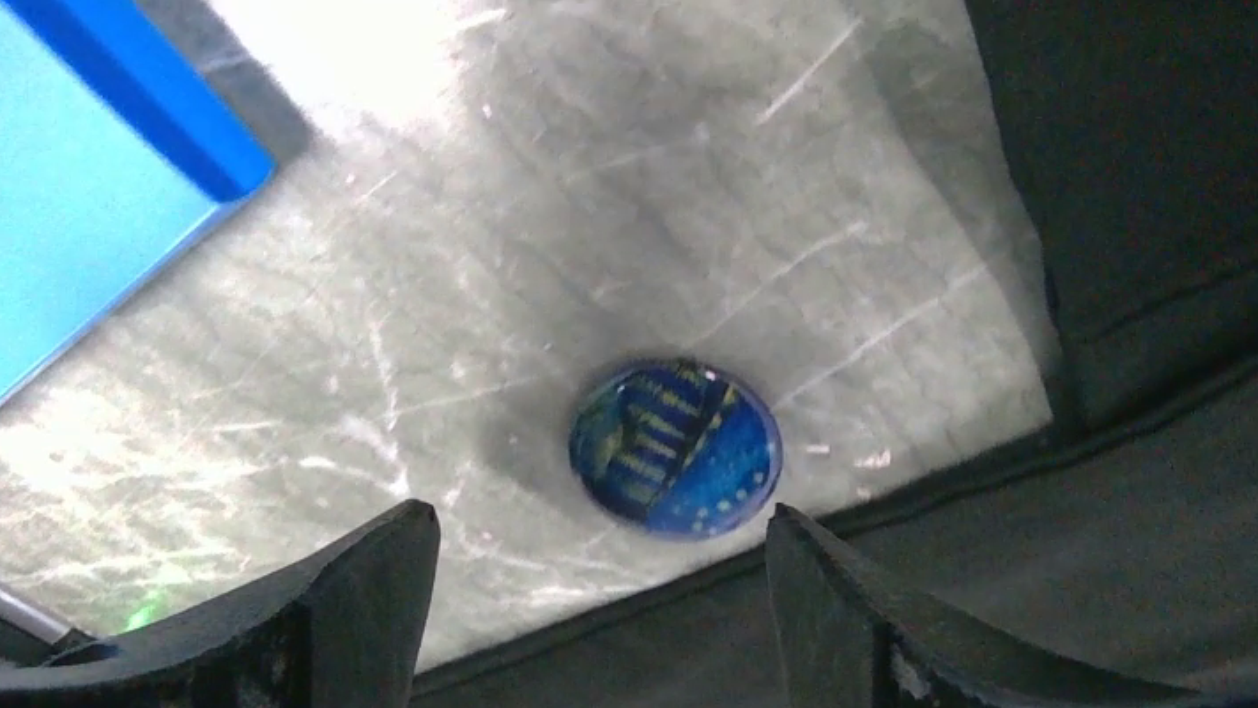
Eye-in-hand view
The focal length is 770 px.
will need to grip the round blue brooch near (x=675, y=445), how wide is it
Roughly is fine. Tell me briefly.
In reality, the round blue brooch near (x=675, y=445) is 0.04m wide.
